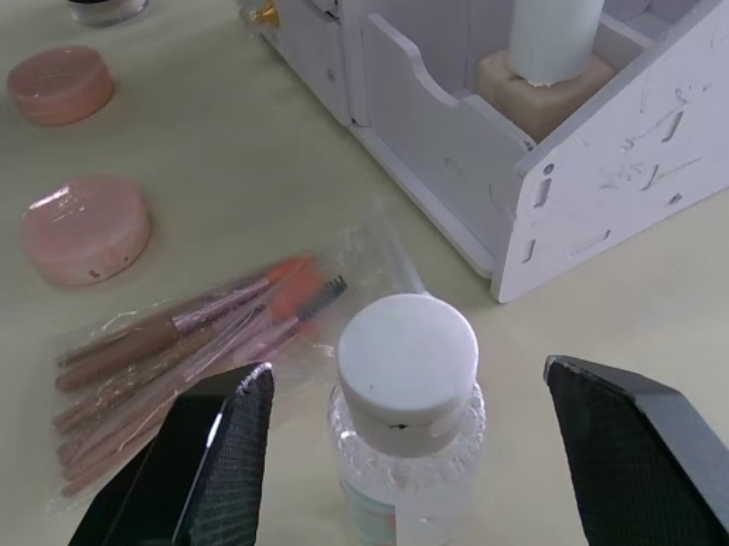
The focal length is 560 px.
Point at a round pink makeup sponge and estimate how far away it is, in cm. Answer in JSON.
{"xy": [85, 232], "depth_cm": 23.9}
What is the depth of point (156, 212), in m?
0.26
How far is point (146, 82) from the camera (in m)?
0.33
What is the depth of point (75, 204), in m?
0.25
